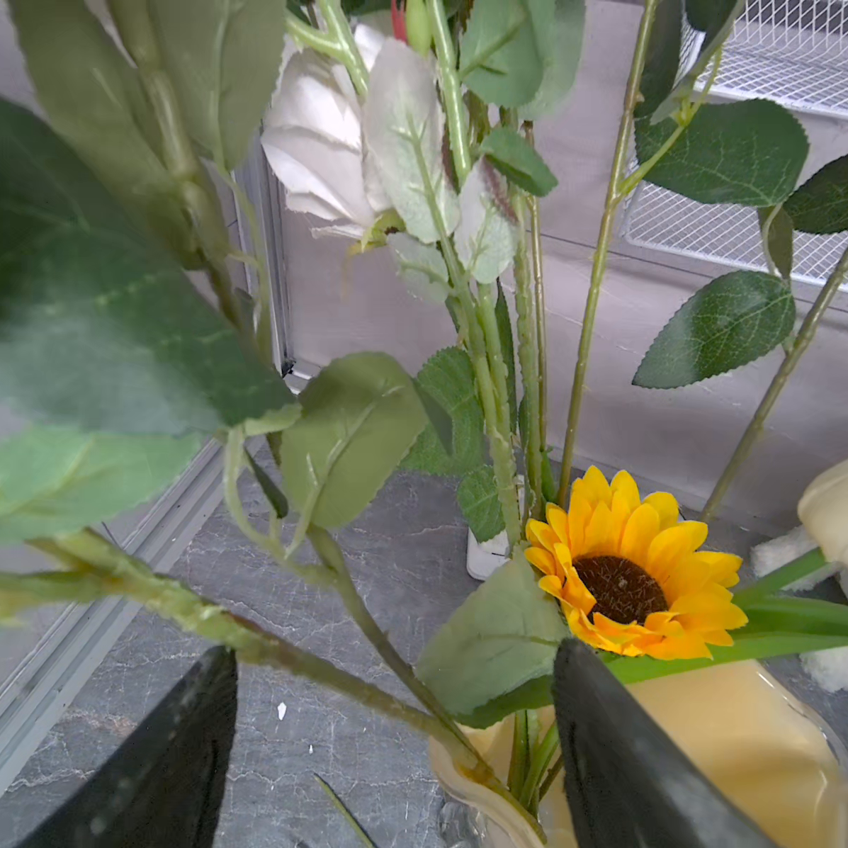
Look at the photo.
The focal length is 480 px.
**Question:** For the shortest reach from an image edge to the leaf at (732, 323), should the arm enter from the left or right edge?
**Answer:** right

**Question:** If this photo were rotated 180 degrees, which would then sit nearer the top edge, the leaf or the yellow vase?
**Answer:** the yellow vase

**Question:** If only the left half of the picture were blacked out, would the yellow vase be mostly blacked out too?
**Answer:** no

